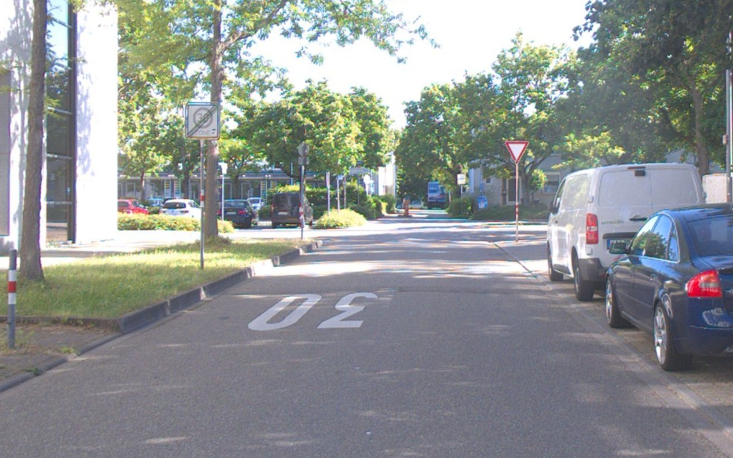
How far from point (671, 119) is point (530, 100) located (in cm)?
1730

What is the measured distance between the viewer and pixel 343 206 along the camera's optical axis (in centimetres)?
5920

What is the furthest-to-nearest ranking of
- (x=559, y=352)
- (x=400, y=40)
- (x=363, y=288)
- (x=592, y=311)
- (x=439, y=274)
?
(x=400, y=40) > (x=439, y=274) > (x=363, y=288) > (x=592, y=311) > (x=559, y=352)

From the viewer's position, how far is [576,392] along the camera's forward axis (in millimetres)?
7500

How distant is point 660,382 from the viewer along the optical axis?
7959mm

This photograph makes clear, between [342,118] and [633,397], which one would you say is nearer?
[633,397]

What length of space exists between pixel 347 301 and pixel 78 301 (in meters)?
3.67

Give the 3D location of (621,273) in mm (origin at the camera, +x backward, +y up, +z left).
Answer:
(-10781, -493, -2937)

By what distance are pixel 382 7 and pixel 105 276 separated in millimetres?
12744

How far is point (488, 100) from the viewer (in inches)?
2281

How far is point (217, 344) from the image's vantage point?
1040 centimetres

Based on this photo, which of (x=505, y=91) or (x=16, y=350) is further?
(x=505, y=91)

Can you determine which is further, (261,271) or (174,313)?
(261,271)

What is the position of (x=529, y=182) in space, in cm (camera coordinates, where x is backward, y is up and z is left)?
(-6013, 284, -1041)

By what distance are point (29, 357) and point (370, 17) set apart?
1886 centimetres

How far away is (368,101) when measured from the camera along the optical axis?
59405mm

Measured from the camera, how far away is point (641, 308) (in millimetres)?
9521

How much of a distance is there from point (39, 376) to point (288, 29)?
1989 cm

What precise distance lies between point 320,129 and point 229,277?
114 ft

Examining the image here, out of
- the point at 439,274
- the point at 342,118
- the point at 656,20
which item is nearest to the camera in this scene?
the point at 656,20

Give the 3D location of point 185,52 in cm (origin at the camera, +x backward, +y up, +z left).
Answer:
(-2639, 461, 493)

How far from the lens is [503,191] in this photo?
226ft

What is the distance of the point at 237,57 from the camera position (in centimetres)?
2746
